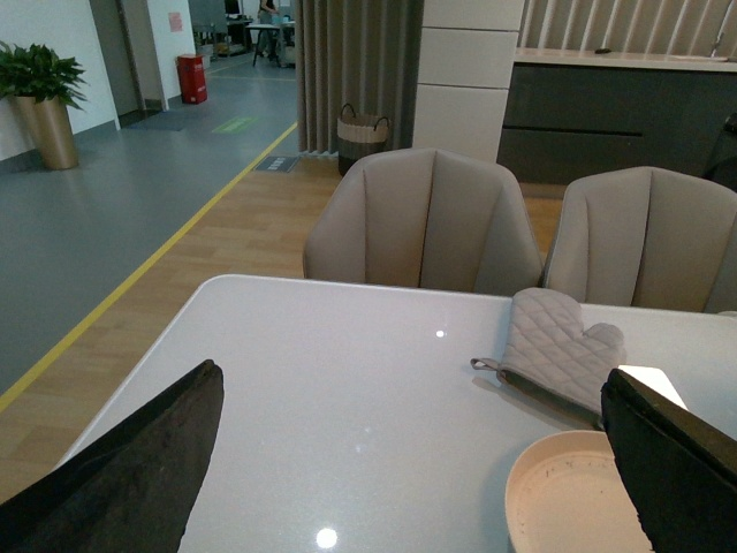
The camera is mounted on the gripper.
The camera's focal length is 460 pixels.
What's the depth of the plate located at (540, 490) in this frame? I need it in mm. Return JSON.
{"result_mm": 455}

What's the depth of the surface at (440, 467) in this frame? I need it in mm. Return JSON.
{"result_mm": 482}

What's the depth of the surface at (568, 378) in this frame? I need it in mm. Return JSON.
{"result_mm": 557}

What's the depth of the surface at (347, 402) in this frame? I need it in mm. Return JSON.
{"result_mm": 566}

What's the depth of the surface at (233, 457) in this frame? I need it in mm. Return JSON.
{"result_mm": 491}

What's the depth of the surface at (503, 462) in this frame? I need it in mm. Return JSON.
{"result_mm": 487}

